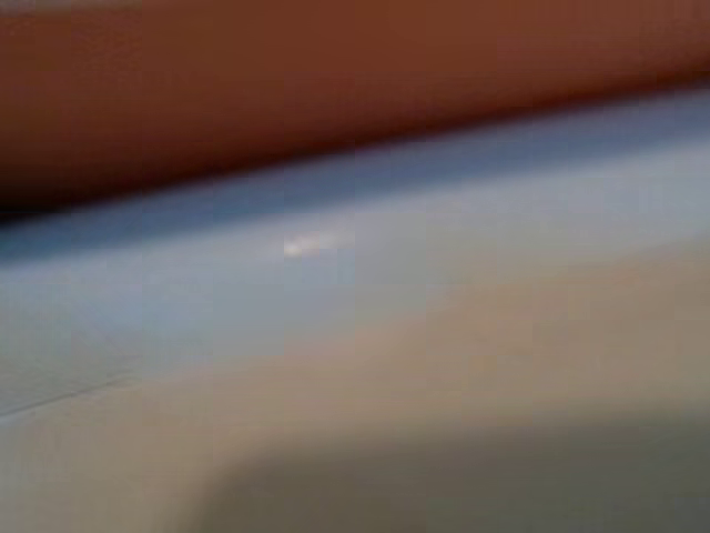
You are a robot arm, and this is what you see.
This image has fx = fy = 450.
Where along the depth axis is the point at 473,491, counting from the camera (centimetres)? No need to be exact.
12 centimetres
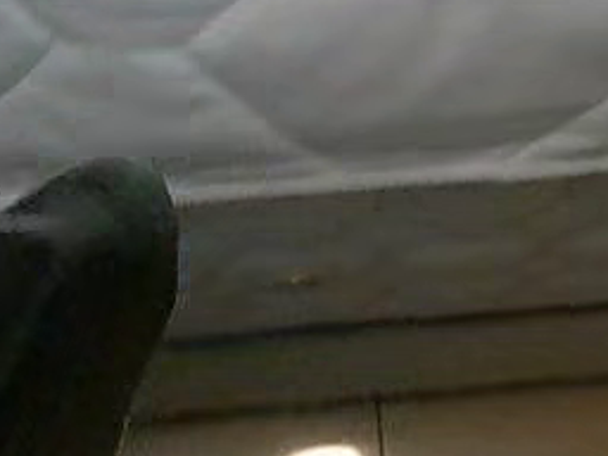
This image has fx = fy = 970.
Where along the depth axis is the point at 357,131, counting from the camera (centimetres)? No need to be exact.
29 centimetres
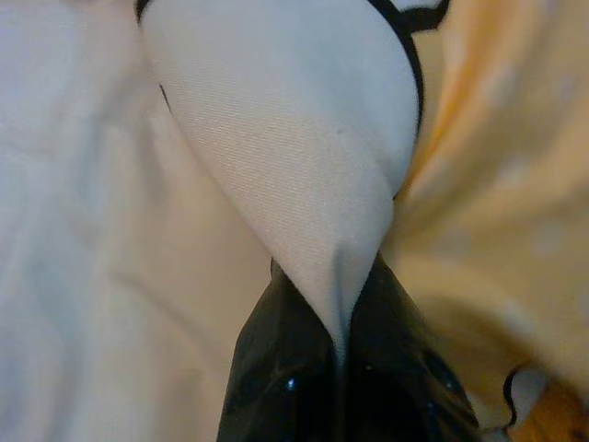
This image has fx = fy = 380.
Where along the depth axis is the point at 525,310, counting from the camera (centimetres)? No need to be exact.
9 centimetres
